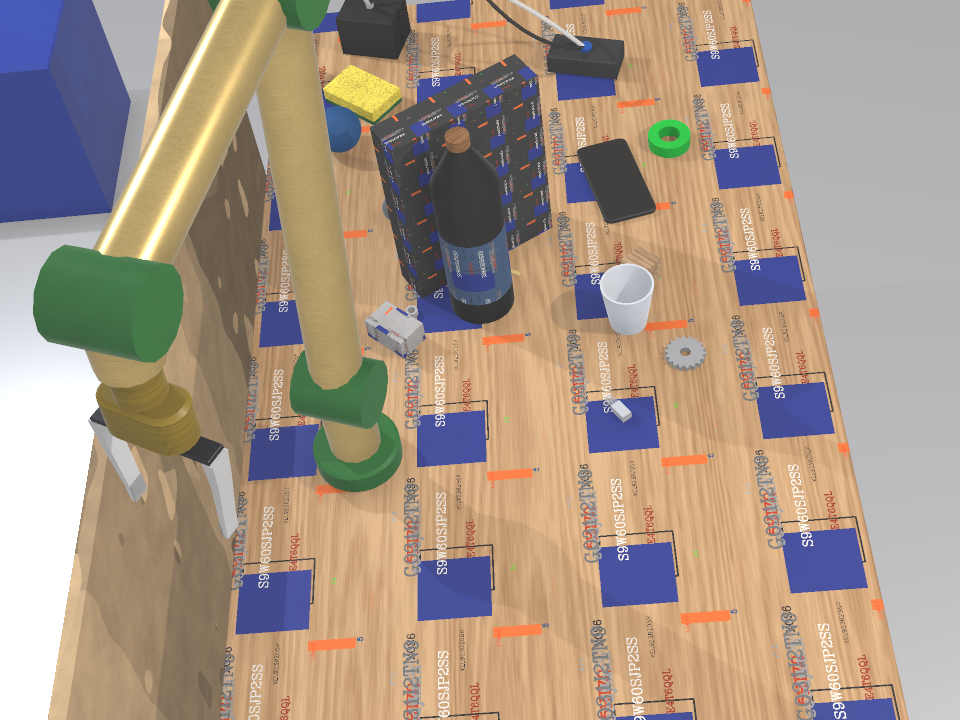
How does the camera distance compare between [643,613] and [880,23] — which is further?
[880,23]

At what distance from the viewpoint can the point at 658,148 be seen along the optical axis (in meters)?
2.177

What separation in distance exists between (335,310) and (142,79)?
1920mm

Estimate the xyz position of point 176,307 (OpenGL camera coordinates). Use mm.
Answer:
(-258, 45, -1261)

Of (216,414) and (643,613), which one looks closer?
(643,613)

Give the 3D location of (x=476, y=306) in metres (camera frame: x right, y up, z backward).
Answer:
(-0.005, 0.072, -1.999)

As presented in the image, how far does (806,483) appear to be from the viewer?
5.966 feet

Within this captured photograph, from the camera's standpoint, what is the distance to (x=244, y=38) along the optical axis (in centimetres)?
134.4

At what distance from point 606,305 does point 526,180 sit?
213 millimetres

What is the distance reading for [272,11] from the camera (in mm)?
1370

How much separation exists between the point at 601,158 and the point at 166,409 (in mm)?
1042

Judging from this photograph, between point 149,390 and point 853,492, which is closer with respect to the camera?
point 149,390

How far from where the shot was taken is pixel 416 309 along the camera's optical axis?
2.044 m

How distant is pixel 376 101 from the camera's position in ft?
7.500

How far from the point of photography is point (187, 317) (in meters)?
2.126

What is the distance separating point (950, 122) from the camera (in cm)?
304.3

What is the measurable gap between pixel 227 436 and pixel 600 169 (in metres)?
0.706
